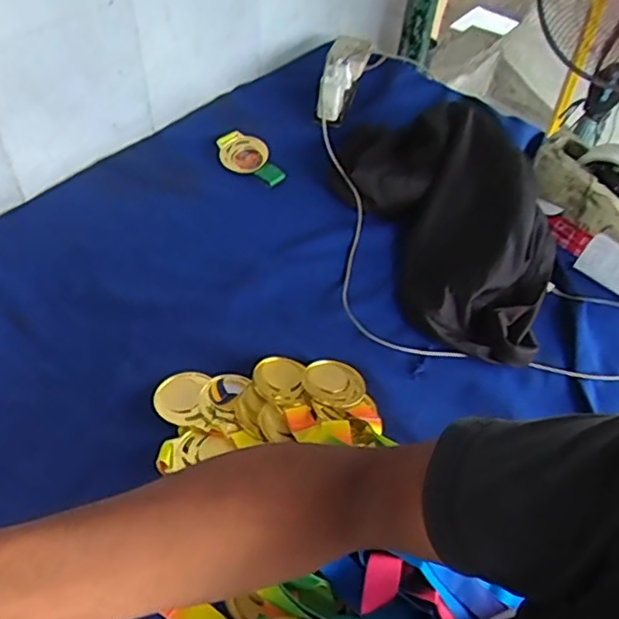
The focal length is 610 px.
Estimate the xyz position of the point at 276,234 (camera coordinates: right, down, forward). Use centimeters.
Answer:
(-3.8, -8.8, 72.5)

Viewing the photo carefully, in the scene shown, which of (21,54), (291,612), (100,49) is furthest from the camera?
(100,49)

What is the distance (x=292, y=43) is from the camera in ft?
3.133

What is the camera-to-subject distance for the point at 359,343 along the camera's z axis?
2.110 ft

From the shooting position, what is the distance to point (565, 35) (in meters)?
0.984

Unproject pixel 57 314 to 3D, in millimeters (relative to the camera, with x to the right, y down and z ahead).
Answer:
(-265, 5, 644)

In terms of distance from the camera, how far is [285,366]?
2.036ft

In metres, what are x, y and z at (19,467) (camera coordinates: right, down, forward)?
(-0.256, 0.140, 0.542)

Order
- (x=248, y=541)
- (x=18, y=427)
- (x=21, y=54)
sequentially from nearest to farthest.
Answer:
(x=248, y=541), (x=18, y=427), (x=21, y=54)

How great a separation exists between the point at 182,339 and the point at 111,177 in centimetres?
28.9

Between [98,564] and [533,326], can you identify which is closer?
[98,564]

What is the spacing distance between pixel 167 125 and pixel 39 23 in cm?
24.1

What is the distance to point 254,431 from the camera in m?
0.567

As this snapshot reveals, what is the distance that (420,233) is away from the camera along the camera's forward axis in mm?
732

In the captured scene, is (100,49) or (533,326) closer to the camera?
(533,326)

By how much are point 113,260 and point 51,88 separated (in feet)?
0.676

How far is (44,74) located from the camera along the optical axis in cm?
68.1

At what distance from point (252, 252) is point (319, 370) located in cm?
17.2

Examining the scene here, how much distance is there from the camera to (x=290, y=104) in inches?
33.68

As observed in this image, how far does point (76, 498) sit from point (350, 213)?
1.470ft

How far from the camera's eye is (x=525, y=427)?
331 mm

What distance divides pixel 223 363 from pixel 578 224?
43.5 cm

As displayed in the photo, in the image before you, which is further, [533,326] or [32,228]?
[32,228]
